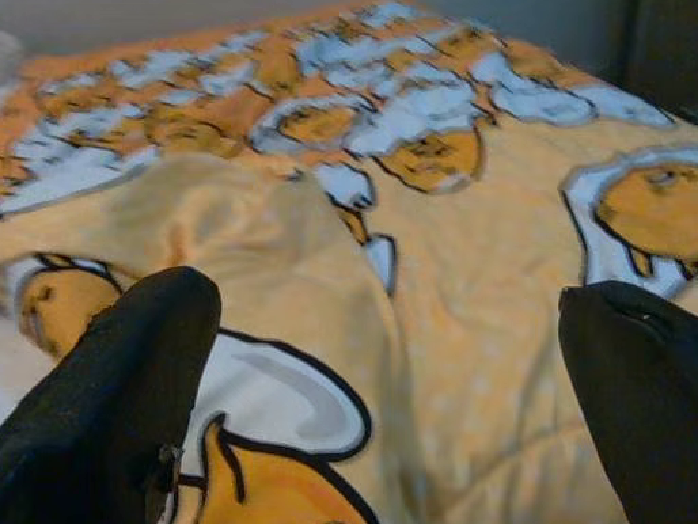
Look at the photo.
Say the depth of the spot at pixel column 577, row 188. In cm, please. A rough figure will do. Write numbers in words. fifty centimetres
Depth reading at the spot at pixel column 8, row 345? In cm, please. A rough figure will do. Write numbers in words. forty-six centimetres
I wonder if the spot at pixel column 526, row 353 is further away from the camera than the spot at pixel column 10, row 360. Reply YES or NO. NO
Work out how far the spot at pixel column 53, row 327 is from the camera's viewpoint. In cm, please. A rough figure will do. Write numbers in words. thirty-seven centimetres
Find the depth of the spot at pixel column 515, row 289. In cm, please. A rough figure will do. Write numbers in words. forty-one centimetres
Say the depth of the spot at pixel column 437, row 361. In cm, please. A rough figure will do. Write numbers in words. thirty-seven centimetres
